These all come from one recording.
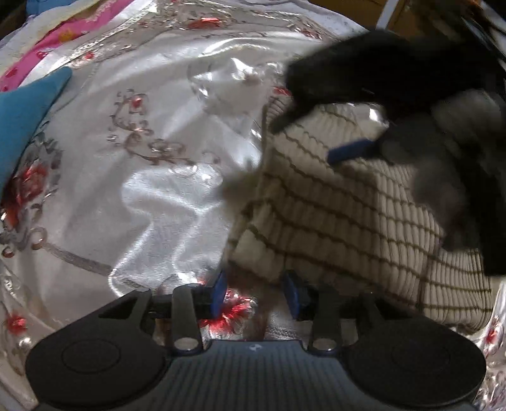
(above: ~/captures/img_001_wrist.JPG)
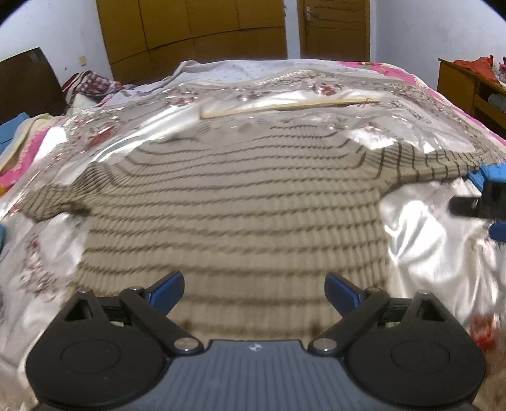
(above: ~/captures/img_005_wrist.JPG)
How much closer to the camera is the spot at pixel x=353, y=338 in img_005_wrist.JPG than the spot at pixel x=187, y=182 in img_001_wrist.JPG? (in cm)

13.3

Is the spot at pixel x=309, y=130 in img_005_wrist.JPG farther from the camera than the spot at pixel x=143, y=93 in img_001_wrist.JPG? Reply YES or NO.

YES.

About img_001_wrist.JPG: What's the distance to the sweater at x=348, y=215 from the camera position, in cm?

20.8

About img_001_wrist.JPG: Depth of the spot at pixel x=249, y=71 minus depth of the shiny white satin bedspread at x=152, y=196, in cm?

14.0

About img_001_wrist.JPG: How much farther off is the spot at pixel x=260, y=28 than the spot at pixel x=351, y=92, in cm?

31.5

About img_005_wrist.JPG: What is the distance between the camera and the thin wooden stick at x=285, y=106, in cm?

51.8

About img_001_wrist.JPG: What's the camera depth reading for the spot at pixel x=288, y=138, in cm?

23.3

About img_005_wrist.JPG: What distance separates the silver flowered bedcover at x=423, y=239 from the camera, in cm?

22.0

